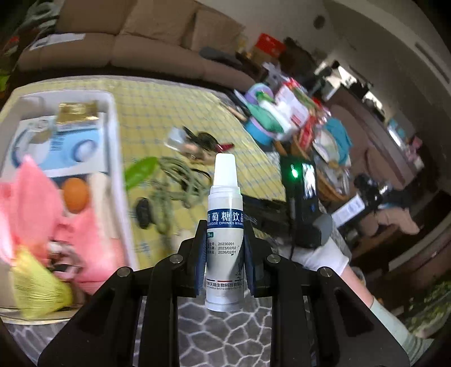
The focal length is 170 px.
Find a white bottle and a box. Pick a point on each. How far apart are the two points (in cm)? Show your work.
White bottle: at (225, 226), depth ~ 10.2 cm
Box: at (117, 158), depth ~ 17.0 cm
Difference across the image ~ 13.3 cm
Depth difference = 17.0 - 10.2 = 6.8 cm
Distance = sqrt(difference across the image**2 + depth difference**2) = sqrt(13.3**2 + 6.8**2) = 14.9 cm
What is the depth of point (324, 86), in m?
2.715
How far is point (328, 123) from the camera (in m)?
1.400
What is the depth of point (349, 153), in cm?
148.6
